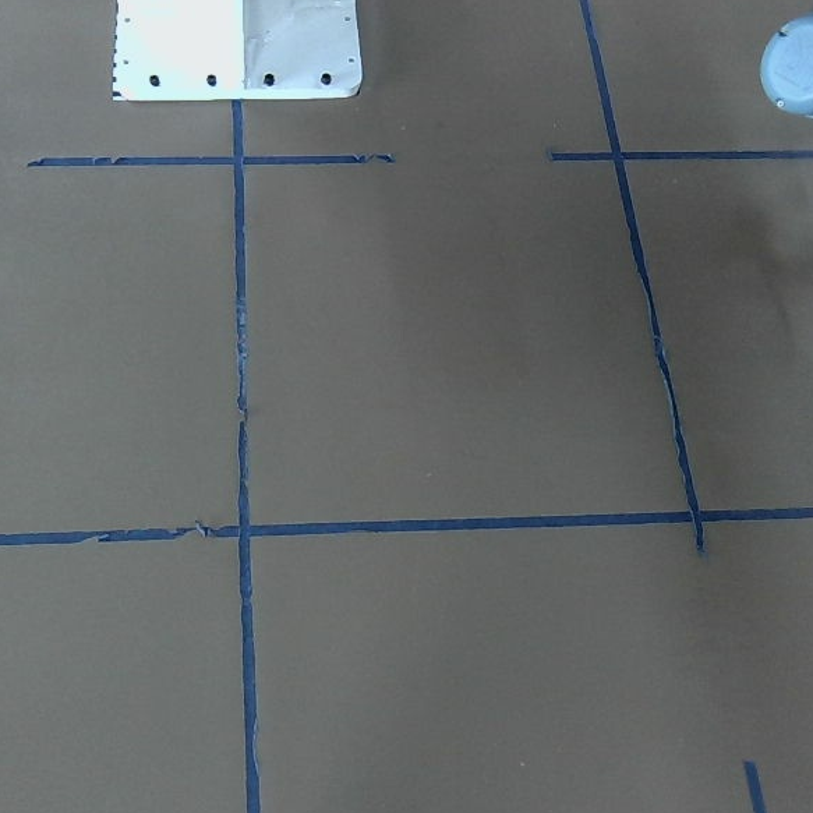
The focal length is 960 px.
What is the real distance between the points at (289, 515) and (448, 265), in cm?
30.7
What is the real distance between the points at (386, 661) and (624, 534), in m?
0.241
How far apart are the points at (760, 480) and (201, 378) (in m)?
0.521
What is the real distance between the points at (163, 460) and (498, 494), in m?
0.299
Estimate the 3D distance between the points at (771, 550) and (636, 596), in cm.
13.3
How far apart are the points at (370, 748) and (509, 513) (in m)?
0.236
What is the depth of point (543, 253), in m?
0.969
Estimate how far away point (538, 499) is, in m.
0.857
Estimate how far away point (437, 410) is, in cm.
89.2
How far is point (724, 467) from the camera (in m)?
0.881
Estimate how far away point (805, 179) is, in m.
1.021
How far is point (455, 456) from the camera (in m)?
0.875
